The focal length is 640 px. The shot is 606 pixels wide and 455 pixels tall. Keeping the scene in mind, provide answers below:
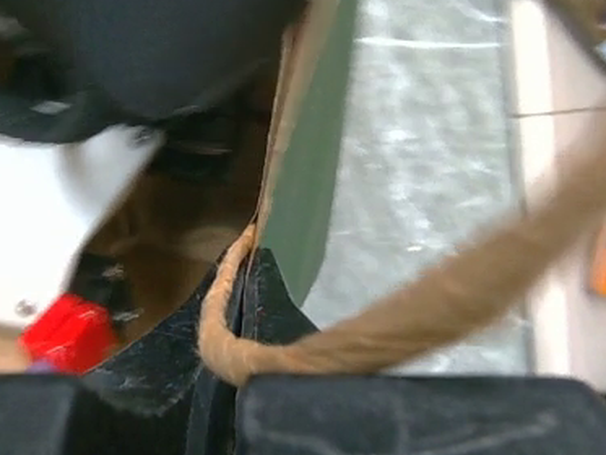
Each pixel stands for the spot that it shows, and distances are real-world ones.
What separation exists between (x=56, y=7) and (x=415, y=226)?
42.7cm

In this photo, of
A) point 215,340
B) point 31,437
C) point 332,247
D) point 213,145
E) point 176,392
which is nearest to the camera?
point 31,437

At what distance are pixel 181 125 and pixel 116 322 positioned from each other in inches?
2.57

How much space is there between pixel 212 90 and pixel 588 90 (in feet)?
1.544

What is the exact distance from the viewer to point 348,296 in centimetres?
48.0

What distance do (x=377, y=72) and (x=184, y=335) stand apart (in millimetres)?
406

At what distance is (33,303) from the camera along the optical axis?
0.186m

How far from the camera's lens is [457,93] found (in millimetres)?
496

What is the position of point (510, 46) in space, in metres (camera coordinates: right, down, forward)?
(0.163, -0.142, 0.500)

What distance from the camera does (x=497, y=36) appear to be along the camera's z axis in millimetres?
503

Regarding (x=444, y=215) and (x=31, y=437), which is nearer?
(x=31, y=437)

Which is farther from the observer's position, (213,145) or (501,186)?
(501,186)

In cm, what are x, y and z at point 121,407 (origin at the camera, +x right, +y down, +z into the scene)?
(-1.2, 1.2, 4.3)

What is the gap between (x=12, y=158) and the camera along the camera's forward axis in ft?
0.624

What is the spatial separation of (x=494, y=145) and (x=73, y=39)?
46.5cm

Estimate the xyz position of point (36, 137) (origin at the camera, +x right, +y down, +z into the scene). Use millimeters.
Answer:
(-51, -17, 118)

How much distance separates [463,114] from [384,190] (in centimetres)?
9.0

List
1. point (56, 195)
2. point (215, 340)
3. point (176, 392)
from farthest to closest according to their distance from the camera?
point (56, 195), point (215, 340), point (176, 392)

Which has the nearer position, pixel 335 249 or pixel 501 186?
pixel 335 249

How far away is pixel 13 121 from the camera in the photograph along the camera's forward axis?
4.64 inches

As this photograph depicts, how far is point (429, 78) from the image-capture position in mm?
486

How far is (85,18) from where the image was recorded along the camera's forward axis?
0.084 metres

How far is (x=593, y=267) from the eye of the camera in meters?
0.523
